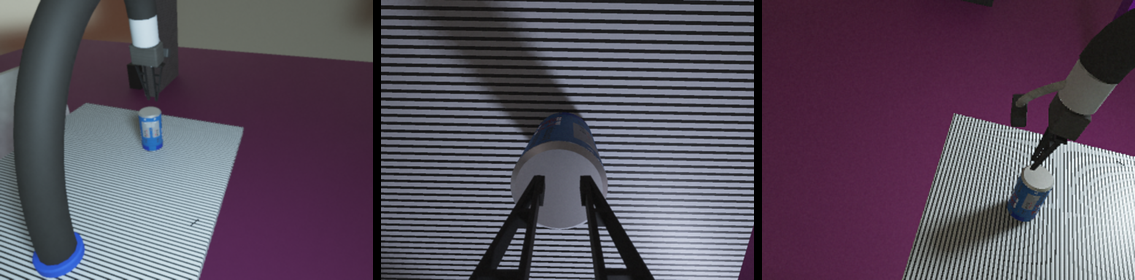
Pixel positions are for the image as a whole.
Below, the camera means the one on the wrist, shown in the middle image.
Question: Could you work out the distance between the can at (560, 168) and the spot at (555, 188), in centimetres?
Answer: 1.4 centimetres

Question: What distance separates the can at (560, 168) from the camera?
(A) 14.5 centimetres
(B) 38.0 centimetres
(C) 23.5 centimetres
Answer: A

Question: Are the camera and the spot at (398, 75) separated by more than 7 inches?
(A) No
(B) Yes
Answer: B

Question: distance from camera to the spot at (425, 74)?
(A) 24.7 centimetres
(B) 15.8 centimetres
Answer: A

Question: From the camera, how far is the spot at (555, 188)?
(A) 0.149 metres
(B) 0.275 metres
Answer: A

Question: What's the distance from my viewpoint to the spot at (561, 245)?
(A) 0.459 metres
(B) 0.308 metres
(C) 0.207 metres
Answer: B

